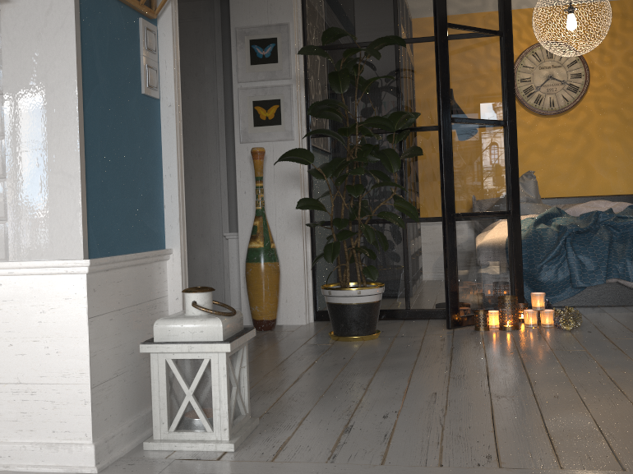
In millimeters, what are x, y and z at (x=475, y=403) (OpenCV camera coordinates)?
(568, 594, 2616)

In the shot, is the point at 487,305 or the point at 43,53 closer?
the point at 43,53

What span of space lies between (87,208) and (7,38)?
535 mm

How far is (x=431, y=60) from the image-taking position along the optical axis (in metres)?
4.58

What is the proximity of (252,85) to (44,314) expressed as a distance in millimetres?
2858

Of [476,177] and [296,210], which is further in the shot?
[296,210]

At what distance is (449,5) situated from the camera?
4172 millimetres

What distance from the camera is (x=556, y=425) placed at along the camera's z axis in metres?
2.32

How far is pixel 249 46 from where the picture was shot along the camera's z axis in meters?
4.65

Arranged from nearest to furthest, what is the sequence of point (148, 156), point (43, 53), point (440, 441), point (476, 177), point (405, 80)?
point (43, 53) < point (440, 441) < point (148, 156) < point (476, 177) < point (405, 80)

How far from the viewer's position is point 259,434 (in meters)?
2.36

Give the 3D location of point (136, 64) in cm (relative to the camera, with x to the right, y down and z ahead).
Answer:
(-60, -58, 241)

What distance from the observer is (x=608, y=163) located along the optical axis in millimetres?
6884

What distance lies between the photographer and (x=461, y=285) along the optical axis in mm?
4224

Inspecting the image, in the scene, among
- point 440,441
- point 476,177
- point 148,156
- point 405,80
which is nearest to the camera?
point 440,441

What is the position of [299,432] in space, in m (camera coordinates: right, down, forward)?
(-0.05, 0.63, 2.36)

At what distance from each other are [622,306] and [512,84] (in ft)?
5.58

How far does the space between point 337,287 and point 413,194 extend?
1.01 metres

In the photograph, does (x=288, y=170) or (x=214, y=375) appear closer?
(x=214, y=375)

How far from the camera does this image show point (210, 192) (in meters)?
5.12

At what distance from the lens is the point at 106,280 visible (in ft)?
7.14

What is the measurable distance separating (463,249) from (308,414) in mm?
1968

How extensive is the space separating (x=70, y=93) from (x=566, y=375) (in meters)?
2.18
